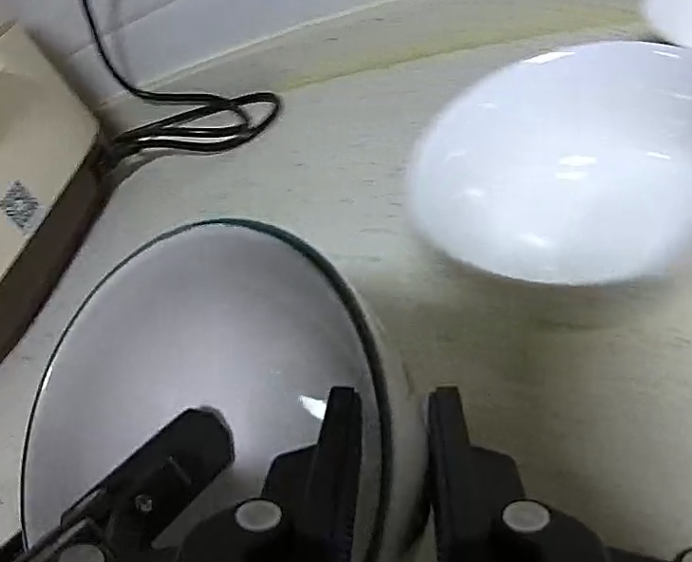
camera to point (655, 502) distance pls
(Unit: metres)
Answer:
It's roughly 0.130 metres from the lens.
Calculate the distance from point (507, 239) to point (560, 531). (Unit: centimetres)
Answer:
They're about 13.0 centimetres apart.
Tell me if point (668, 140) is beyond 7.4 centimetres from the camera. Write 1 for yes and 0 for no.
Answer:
1
